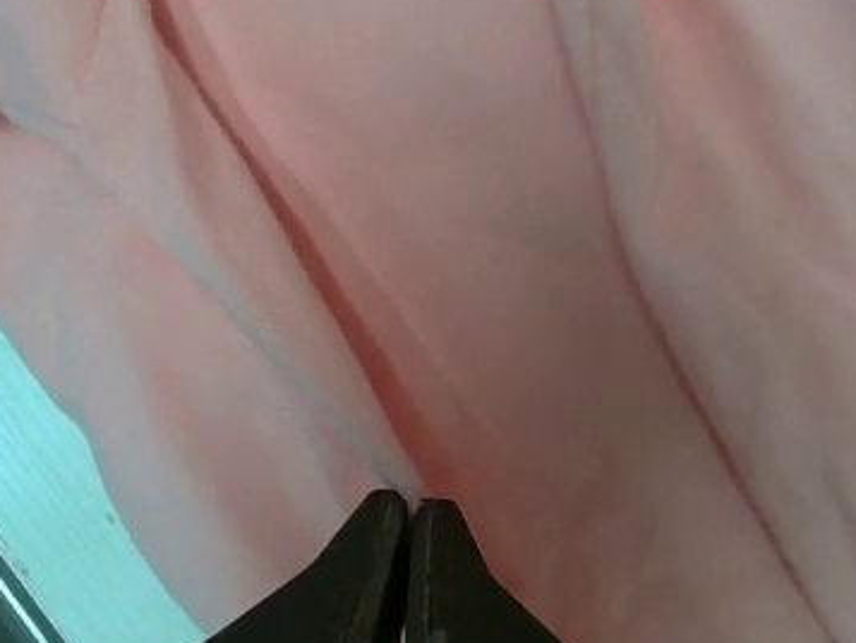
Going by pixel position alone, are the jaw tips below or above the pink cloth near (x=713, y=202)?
below
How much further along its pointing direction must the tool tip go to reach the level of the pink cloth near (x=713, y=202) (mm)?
36 millimeters
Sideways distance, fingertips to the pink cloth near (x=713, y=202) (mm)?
47 millimeters right
